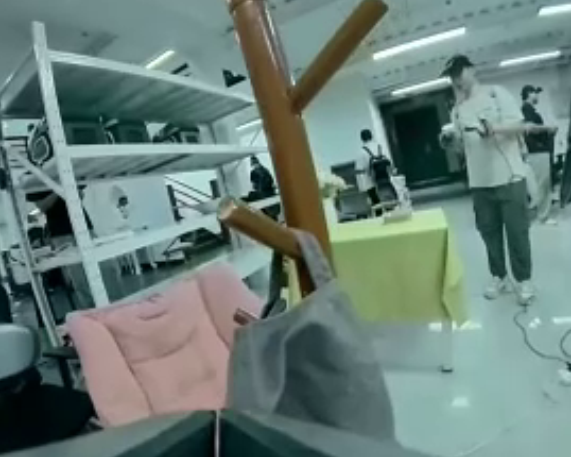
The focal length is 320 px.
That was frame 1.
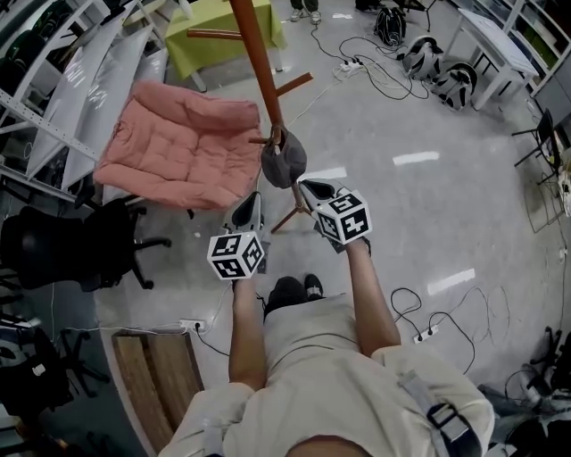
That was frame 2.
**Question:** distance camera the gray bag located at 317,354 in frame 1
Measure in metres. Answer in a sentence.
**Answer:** From the lens, the gray bag located at 317,354 in frame 1 is about 0.19 m away.

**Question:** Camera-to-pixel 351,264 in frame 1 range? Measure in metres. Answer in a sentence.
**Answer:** The photo places pixel 351,264 in frame 1 at a depth of 1.59 m.

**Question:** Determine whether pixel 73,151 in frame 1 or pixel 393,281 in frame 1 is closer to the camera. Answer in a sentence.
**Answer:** Looking at pixel 73,151 in frame 1 and pixel 393,281 in frame 1, what sits nearer the lens is pixel 73,151 in frame 1.

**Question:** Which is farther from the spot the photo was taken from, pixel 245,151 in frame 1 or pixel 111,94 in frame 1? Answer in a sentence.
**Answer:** Given pixel 245,151 in frame 1 and pixel 111,94 in frame 1, the farther one from the lens is pixel 245,151 in frame 1.

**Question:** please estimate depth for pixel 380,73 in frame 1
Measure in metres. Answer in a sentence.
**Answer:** Seen from the camera, pixel 380,73 in frame 1 lies at a depth of 4.78 m.

